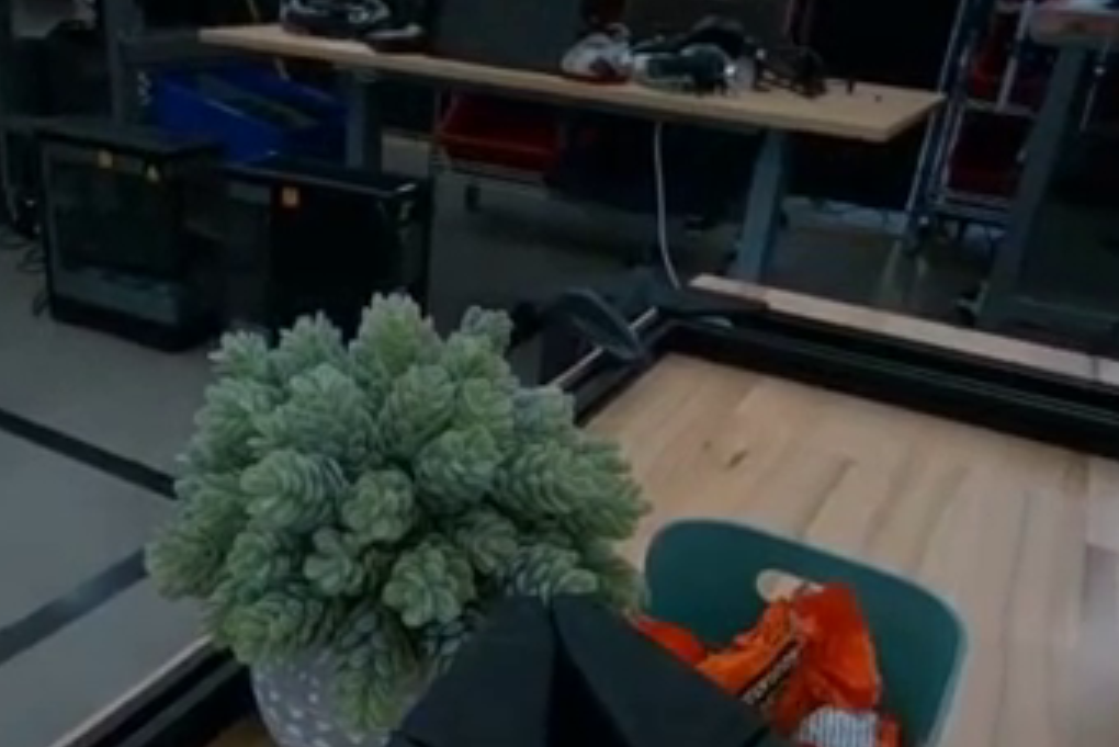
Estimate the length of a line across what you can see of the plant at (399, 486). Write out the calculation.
True size ≈ 12.8 cm
Edge pixels: (177, 594), (571, 403)
Apparent size = √((571 − 177)² + (594 − 403)²) = 438 px
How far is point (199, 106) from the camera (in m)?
3.308
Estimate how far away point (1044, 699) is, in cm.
40.0
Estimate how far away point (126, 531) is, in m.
2.041
